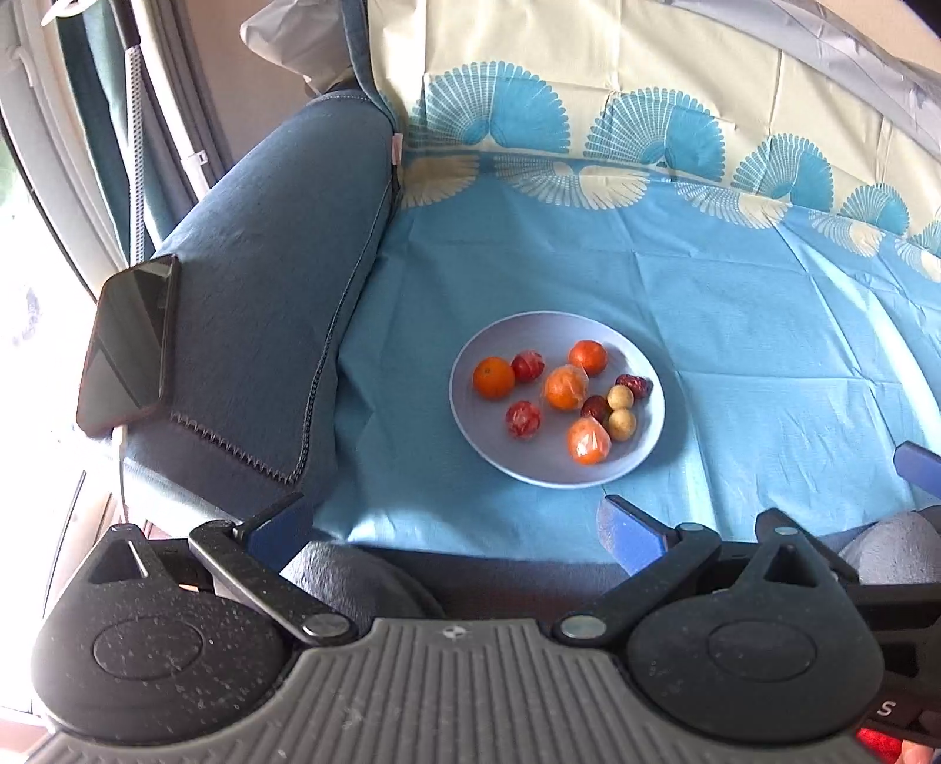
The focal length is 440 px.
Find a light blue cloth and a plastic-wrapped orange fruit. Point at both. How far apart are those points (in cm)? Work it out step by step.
Light blue cloth: at (795, 354), depth ≈ 41.8 cm
Plastic-wrapped orange fruit: at (566, 383), depth ≈ 36.5 cm
Difference across the image ≈ 32.3 cm
Depth difference = 41.8 - 36.5 = 5.3 cm
Distance = √(difference across the image² + depth difference²) = √(32.3² + 5.3²) = 32.7 cm
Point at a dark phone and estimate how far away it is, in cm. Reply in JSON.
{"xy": [125, 375], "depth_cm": 22.2}
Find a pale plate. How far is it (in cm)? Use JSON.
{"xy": [540, 460], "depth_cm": 35.2}
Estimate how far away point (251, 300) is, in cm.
30.7
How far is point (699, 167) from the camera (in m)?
0.611
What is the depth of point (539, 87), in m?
0.560
